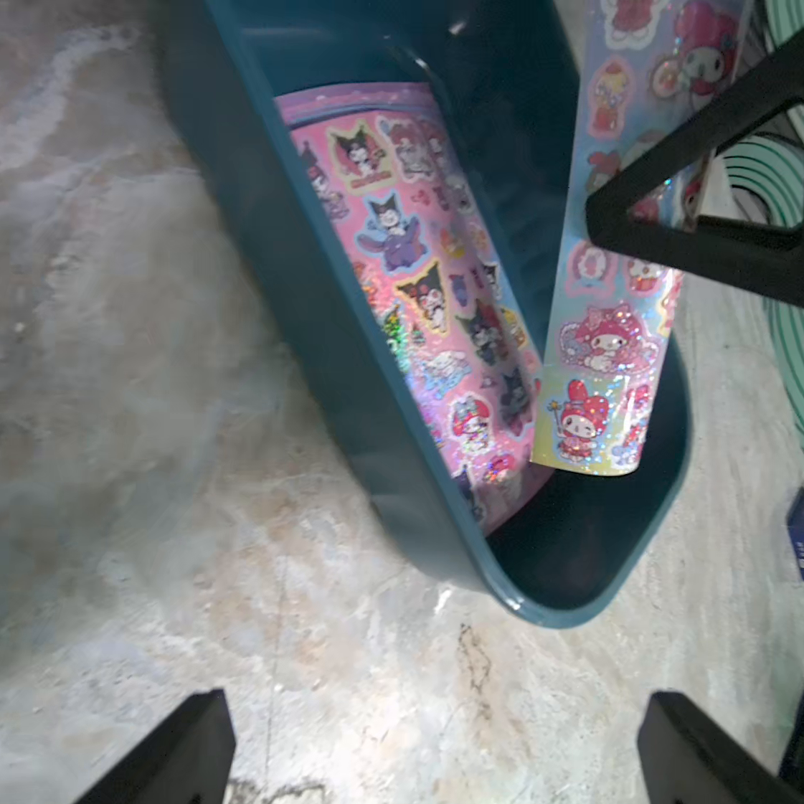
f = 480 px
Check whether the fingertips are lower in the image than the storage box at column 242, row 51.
Yes
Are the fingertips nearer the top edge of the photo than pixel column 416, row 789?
Yes
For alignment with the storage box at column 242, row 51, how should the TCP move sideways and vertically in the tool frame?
Left by 4.5 cm; up by 11.3 cm
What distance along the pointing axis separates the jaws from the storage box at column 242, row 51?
7.6 cm
